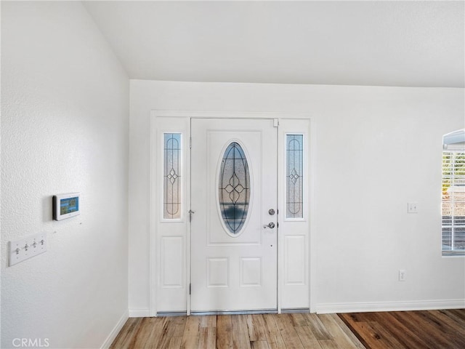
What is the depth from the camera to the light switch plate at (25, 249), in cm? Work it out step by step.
Edges: (8, 254), (46, 243)
Real span across the line of sight ≈ 17.7 cm
Span in pixels = √((46 − 8)² + (254 − 243)²) = 40 px
Focal length ≈ 240 px
Distance = focal length × real span ÷ span in pixels = 240 × 17.7 ÷ 40 = 106.2 cm
